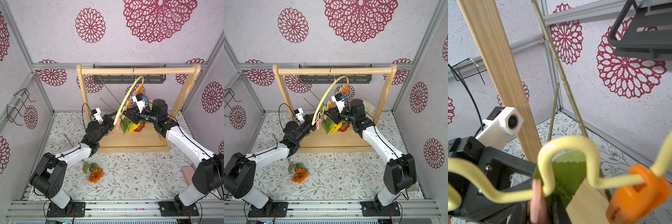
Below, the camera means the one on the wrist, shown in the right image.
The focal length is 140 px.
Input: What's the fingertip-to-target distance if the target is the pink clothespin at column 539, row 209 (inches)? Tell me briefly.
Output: Looks like 0.6 in.
